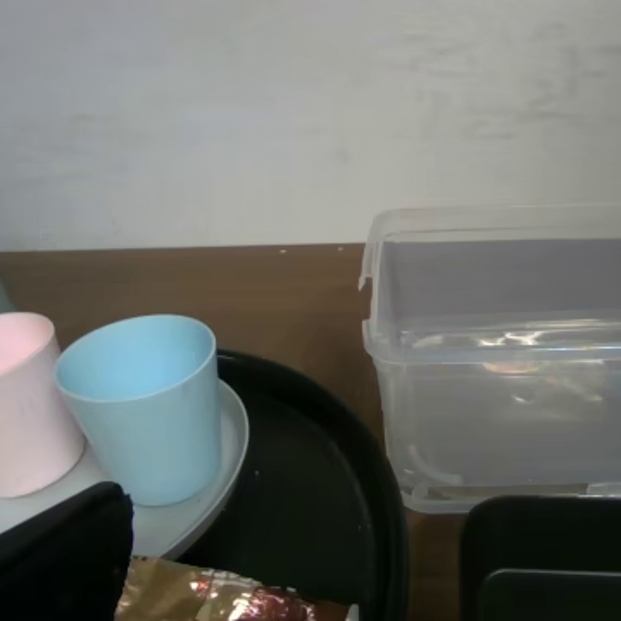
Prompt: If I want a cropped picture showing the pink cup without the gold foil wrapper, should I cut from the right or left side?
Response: right

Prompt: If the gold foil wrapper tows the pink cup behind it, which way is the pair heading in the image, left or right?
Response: right

